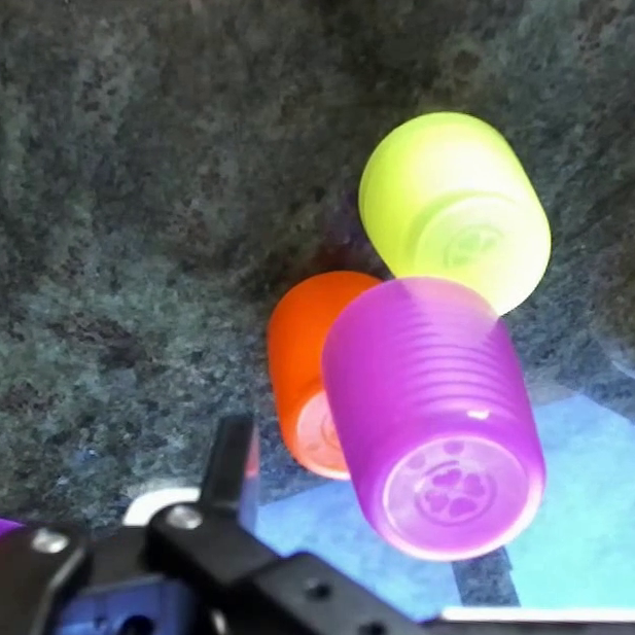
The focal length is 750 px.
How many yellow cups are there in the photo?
One
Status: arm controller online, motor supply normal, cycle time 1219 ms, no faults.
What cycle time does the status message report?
1219 ms
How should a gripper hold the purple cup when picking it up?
Gently by its sides, without squeezing hard
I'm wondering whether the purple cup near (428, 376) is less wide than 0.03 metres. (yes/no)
No
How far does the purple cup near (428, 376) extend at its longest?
It measures roughly 0.101 metres.
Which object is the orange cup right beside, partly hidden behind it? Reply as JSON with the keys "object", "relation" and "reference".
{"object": "orange cup", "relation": "next to and partly hidden behind", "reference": "purple cup"}
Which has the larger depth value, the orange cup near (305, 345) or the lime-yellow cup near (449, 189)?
The orange cup is further away.
